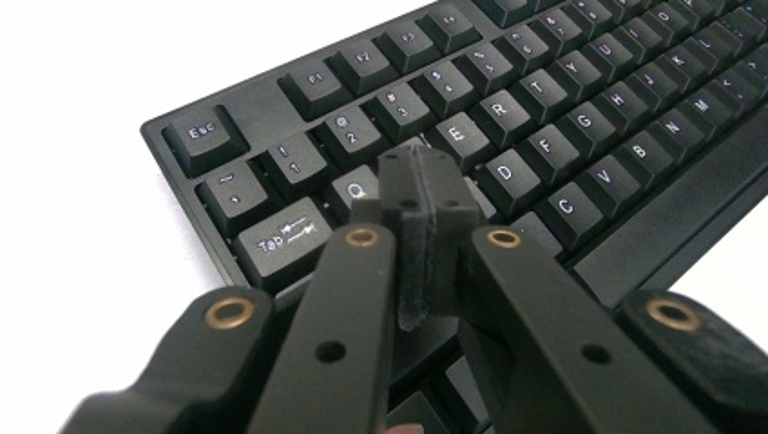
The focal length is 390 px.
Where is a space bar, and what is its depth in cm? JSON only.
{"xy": [638, 248], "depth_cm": 11.6}
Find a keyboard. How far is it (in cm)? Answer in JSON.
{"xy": [587, 100], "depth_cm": 14.2}
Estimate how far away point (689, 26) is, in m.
0.160
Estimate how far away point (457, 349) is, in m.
0.100
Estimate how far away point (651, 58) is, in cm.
15.3
